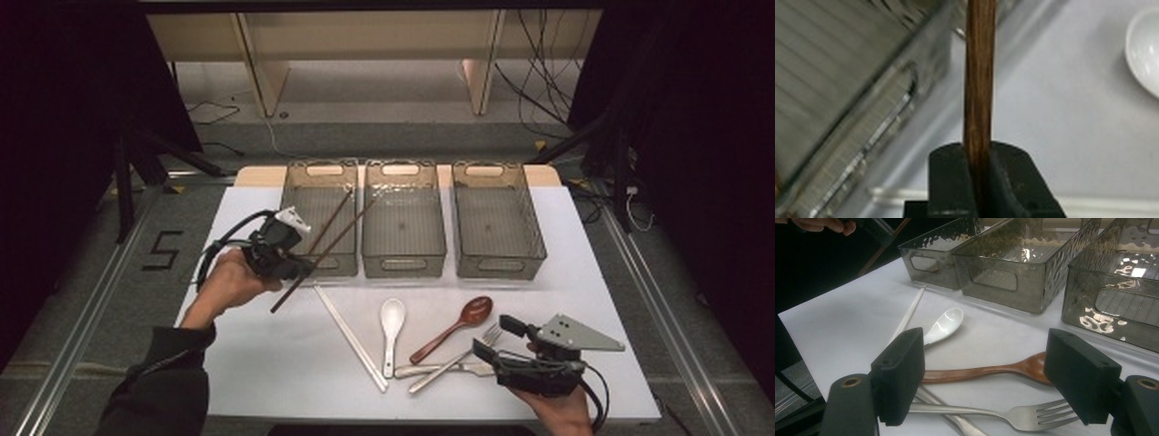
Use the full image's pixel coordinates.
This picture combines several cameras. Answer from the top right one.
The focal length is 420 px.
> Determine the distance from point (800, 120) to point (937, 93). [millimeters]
76 millimeters.
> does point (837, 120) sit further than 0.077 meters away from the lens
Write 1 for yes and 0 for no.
1
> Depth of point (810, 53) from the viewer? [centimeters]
23.3 centimeters.
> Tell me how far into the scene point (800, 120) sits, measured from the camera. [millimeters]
221 millimeters.
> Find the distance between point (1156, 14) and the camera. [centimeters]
22.9 centimeters.
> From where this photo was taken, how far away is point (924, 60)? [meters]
0.184 meters.
